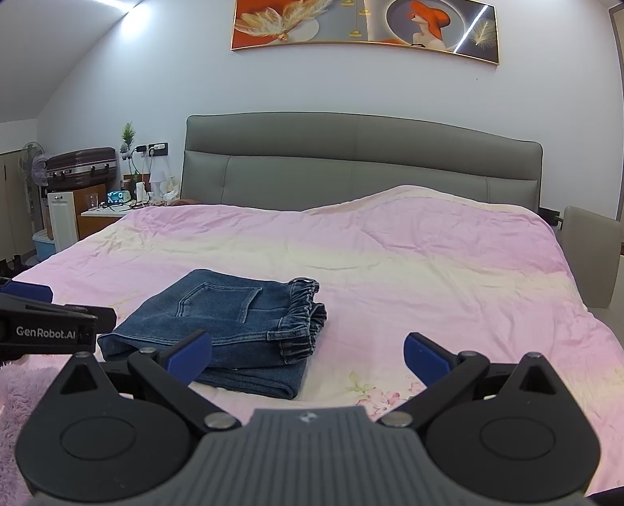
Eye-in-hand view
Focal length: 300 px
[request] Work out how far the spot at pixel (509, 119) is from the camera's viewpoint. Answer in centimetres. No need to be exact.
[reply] 116 cm
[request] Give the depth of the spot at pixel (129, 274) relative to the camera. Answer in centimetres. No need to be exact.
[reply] 68 cm
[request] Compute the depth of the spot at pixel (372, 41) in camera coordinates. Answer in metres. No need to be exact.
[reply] 1.19 m
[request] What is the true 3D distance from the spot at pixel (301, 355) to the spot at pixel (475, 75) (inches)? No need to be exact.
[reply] 60 in
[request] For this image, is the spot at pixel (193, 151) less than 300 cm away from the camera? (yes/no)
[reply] Yes
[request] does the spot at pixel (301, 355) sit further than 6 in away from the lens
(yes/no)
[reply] Yes
